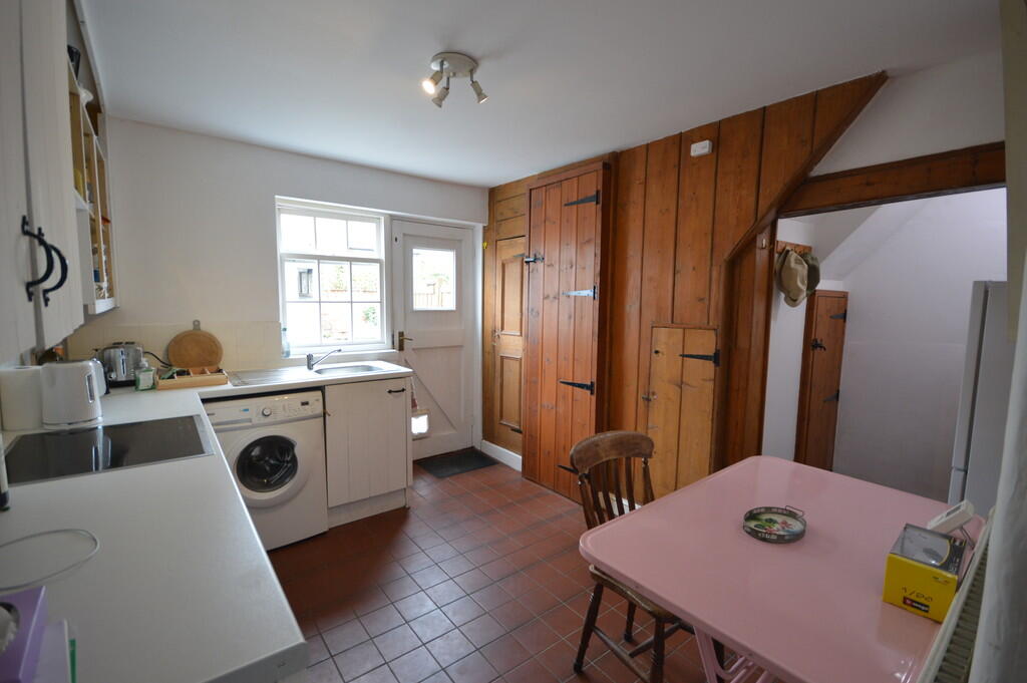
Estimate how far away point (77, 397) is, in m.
1.445
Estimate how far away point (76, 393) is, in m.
1.445
